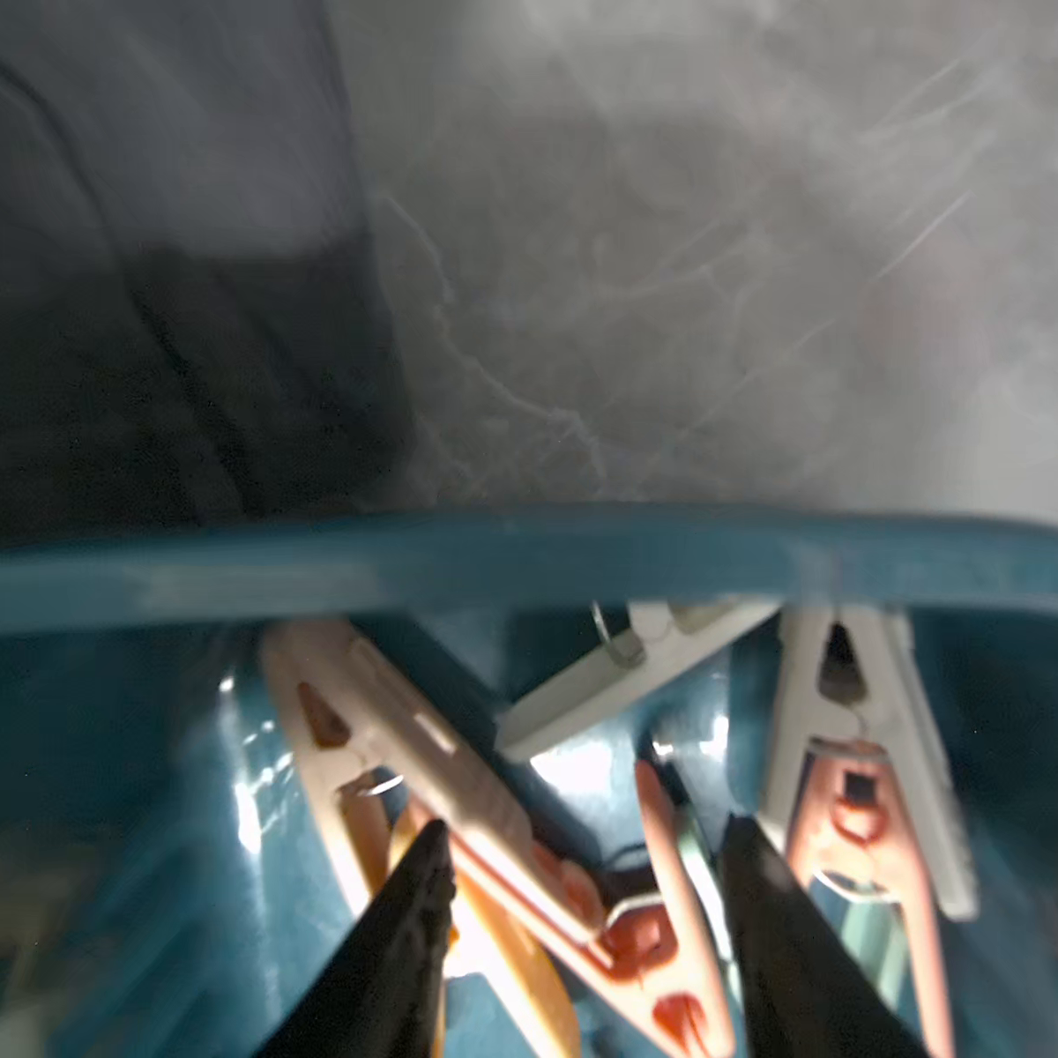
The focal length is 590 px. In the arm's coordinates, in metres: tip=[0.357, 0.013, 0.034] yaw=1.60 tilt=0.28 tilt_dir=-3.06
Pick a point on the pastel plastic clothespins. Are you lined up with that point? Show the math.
Pastel plastic clothespins: at (423, 752)
Going straight down, the gripper lands at: (578, 776)
Error right in the image ~ -0.027 m
Error up in the image ~ 0.012 m
Image right, in the arm's axes = (cos(yaw), sin(yaw)) = (cos(1.60), sin(1.60)) = (-0.029, 1.000)
Image up, in the arm's axes = (-sin(yaw), cos(yaw)) = (-1.000, -0.029)
Move = error right * image right + error up * image up = -0.027 * (-0.029, 1.000) + 0.012 * (-1.000, -0.029) = (-0.011, -0.027) m
Target = tip + move = (0.357, 0.013) + (-0.011, -0.027) = (0.346, -0.014) m
Length of the move = sqrt((-0.011)**2 + (-0.027)**2) = 0.029 m
Lined up (within 0.02 m)? 0.029 >= 0.02, so no
